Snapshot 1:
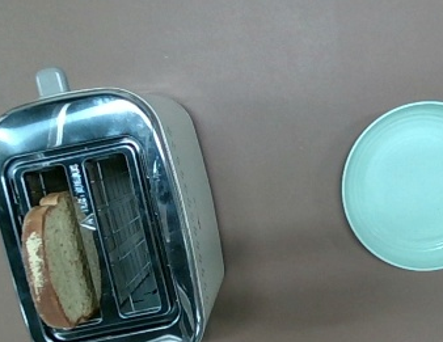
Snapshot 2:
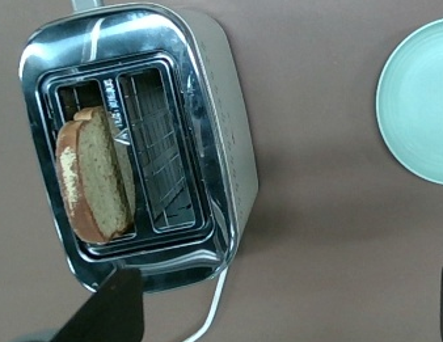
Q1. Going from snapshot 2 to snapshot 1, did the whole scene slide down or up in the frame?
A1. down

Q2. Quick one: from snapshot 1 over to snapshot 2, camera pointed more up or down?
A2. down

